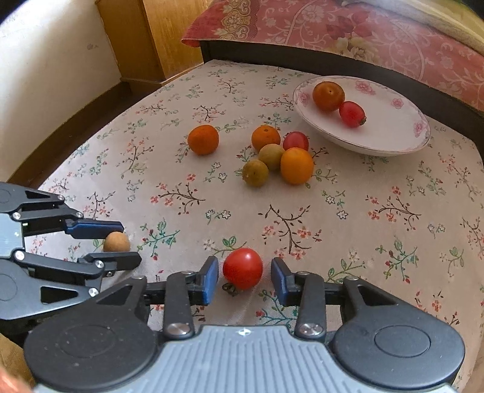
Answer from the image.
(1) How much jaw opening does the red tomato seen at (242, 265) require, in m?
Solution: 0.025 metres
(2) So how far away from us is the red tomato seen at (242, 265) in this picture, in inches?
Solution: 5.1 inches
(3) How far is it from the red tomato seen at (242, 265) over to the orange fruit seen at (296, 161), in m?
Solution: 0.107 metres
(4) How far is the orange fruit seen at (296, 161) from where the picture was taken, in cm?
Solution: 19.1 centimetres
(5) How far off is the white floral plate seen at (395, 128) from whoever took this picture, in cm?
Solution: 22.9 centimetres
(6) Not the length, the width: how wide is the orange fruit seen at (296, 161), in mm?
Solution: 30 millimetres
